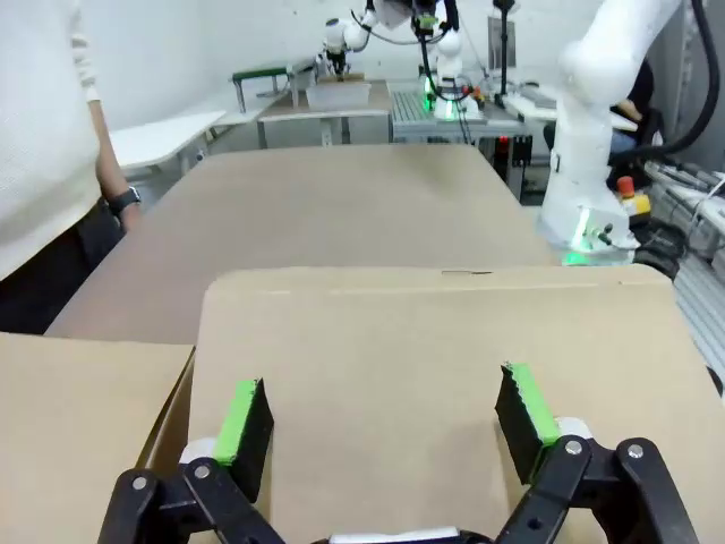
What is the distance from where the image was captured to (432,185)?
0.640m

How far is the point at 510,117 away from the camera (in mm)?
1701

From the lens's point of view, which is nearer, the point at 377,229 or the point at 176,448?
the point at 176,448

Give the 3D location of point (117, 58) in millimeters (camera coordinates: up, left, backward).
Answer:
(1177, 1314, -1698)

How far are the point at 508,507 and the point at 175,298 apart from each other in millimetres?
389

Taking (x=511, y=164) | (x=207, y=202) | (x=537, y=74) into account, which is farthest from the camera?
(x=537, y=74)

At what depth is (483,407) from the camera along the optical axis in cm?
15.3

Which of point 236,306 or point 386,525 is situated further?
point 236,306

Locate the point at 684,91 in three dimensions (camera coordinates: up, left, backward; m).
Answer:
(1.421, -2.450, -2.185)

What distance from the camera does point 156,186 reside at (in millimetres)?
1112

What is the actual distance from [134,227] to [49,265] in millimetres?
163

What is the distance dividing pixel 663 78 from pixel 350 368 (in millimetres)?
3772

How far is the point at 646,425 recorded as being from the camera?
13.9 centimetres

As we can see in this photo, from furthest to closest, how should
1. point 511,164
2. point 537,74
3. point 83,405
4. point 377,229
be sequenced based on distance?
1. point 537,74
2. point 511,164
3. point 377,229
4. point 83,405

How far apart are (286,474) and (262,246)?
387 millimetres

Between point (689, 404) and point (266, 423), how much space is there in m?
0.187

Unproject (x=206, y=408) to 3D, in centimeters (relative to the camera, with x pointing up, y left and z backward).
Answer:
(-5.5, 6.5, -15.8)

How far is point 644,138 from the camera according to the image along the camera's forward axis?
5.622 ft

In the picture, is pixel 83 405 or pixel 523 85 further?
pixel 523 85

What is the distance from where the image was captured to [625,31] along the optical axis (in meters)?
0.464

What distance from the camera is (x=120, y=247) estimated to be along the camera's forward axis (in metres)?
0.514

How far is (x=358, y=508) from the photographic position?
127mm
